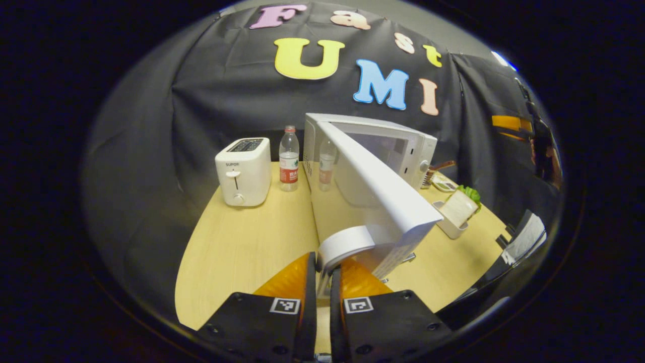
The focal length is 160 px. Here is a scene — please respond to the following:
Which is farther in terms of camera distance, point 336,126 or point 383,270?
point 336,126

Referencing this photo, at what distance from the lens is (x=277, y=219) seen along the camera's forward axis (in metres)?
0.420

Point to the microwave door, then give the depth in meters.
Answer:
[376,188], 0.119 meters

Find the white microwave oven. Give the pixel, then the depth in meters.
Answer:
(402, 143), 0.523 meters

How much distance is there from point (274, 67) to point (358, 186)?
0.738 meters

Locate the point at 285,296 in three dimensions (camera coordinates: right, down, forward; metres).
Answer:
(-0.022, 0.075, 0.072)

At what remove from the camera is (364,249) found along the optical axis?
109 mm

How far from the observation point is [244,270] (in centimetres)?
26.1

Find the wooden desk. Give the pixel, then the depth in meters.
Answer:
(242, 242), 0.326 meters

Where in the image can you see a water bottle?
(288, 159)

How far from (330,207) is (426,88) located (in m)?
1.117

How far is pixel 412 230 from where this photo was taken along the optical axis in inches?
3.31

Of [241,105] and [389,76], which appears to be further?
[389,76]

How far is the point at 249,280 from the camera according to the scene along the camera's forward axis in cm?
24.3

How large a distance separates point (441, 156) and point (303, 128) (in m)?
1.011

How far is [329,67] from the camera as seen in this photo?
0.571 meters

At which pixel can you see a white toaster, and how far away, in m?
[243,171], 0.373 m

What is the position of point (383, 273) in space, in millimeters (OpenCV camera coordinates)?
(58, 94, 123)

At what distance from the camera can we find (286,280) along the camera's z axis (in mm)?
92

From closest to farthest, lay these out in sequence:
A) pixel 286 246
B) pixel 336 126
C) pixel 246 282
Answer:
pixel 246 282, pixel 286 246, pixel 336 126

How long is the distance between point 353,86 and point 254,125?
53.0cm

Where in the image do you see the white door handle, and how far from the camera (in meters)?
(345,244), 0.113 meters

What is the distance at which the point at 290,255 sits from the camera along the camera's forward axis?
0.317 m
